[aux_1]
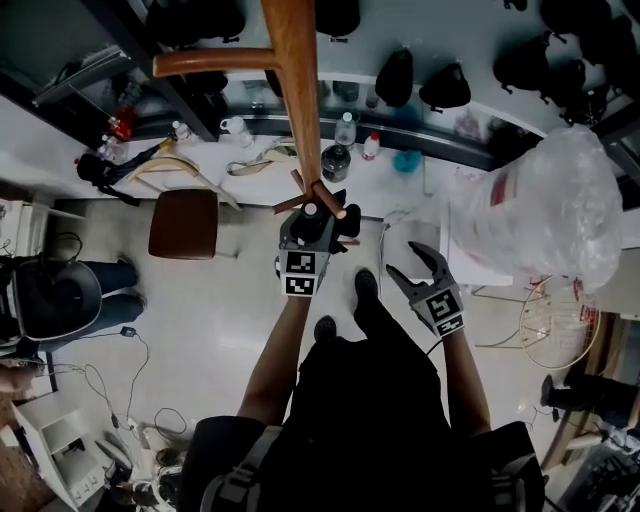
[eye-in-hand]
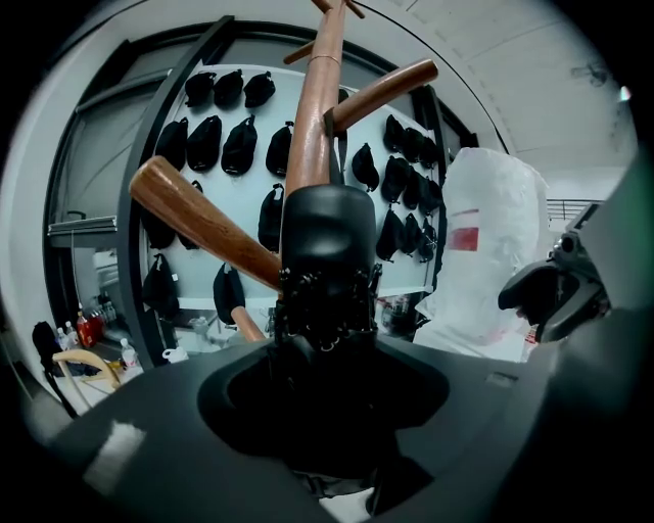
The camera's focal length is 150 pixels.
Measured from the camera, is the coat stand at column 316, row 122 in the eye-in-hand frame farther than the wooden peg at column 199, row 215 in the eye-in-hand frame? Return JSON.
{"value": true}
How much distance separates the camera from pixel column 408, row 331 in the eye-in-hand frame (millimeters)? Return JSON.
{"value_mm": 1130}
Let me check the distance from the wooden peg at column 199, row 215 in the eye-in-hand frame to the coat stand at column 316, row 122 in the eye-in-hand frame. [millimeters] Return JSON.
{"value_mm": 108}
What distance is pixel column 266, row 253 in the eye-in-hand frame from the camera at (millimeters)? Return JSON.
{"value_mm": 83}
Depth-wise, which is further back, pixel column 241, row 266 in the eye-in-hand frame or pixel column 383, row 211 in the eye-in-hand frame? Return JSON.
{"value": "pixel column 383, row 211 in the eye-in-hand frame"}
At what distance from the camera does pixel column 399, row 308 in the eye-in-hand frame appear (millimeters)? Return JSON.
{"value_mm": 1181}
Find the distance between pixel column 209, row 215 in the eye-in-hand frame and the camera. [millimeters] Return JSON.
{"value_mm": 50}
